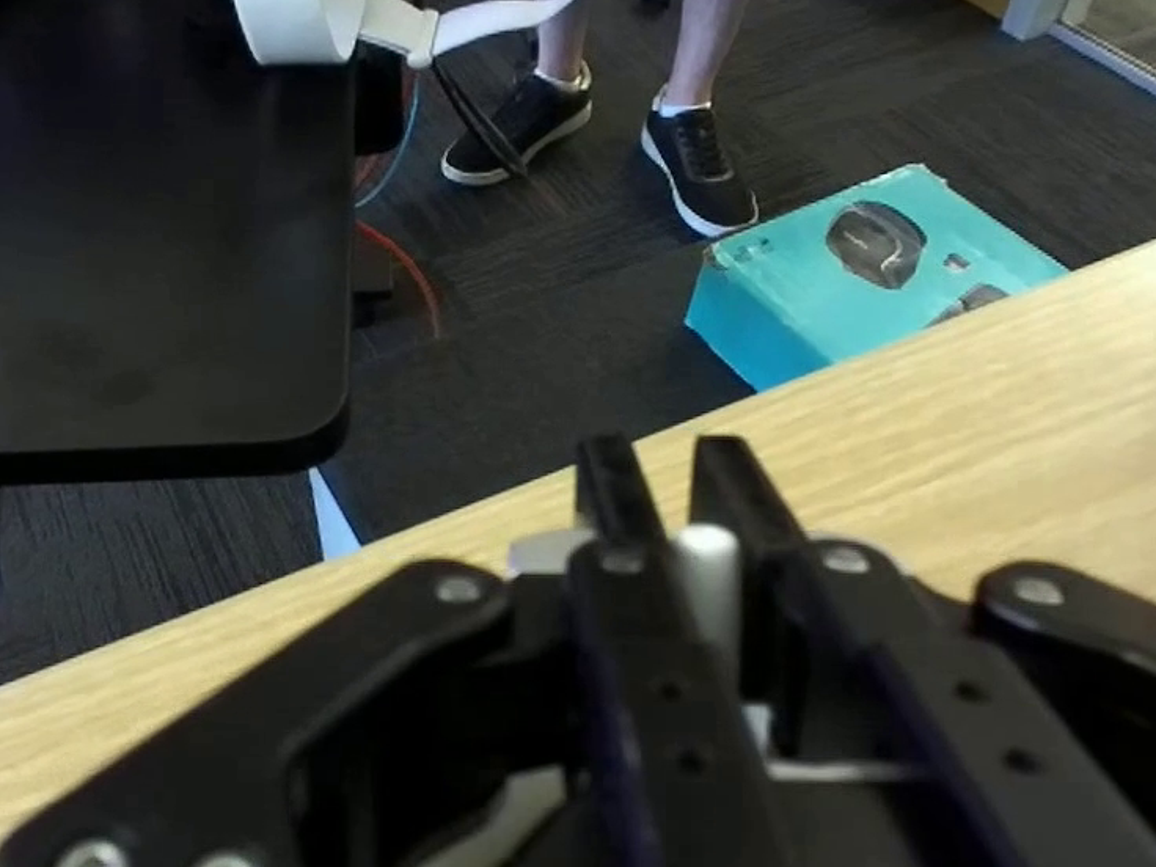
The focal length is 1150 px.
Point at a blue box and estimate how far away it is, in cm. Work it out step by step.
Pixel: (874, 263)
Edge pixels: (696, 331), (993, 218)
Size in the image = √((993 − 696)² + (331 − 218)²) = 318 px
Physical size ≈ 17.8 cm
Depth = focal length × physical size ÷ size in the image = 1150 × 17.8 ÷ 318 = 64.4 cm
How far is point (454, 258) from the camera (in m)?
1.56
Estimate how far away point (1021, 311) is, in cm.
37.4
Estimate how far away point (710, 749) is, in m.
0.09
